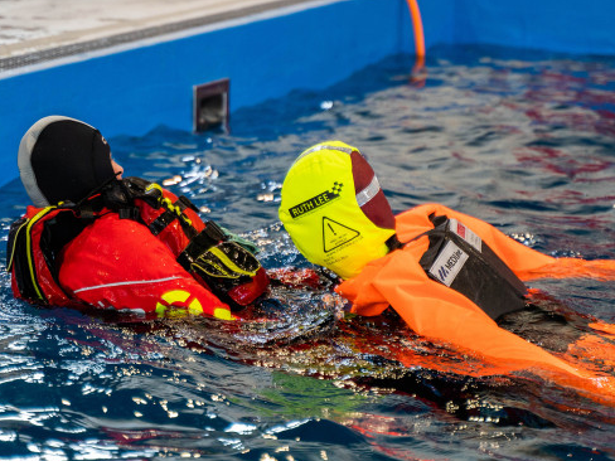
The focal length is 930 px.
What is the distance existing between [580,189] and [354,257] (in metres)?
2.98

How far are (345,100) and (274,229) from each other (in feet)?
10.6

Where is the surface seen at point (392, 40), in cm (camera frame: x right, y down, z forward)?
(89, -198, 979)

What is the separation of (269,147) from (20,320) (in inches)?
127

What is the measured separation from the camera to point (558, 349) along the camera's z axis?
10.8 feet

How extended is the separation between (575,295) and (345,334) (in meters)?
1.26

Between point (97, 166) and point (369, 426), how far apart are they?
1.39 metres

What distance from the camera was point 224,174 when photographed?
615 centimetres

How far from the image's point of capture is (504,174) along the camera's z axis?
6.24 meters

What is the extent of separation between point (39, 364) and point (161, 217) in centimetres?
75

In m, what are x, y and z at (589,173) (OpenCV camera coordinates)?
(1.87, -0.38, 6.21)

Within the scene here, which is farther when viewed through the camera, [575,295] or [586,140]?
[586,140]

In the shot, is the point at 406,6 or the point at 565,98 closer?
the point at 565,98

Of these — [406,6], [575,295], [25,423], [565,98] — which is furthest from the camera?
[406,6]

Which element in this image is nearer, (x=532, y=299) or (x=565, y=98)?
(x=532, y=299)

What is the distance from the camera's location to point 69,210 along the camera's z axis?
3502mm

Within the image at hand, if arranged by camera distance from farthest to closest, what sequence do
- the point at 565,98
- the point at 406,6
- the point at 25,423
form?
the point at 406,6
the point at 565,98
the point at 25,423

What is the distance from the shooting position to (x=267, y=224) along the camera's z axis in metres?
5.28

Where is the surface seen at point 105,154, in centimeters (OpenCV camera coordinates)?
(-77, -29, 355)

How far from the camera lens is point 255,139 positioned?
696 centimetres

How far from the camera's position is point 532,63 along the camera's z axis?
9.46 meters

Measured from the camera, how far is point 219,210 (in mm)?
5496

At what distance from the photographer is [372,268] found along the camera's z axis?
329 cm
